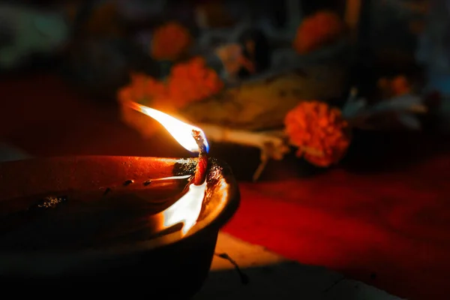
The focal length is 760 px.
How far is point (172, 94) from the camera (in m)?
0.660
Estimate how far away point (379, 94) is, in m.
0.708
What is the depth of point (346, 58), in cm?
70.2
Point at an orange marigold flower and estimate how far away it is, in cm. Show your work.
Position in the image: (318, 133)
Edges: (295, 108), (341, 157)
Apparent size = √((341 − 295)² + (157 − 108)²) = 67 px
True size ≈ 5.0 cm
Depth = focal length × true size / apparent size = 760 × 5.0 / 67 = 56.7 cm
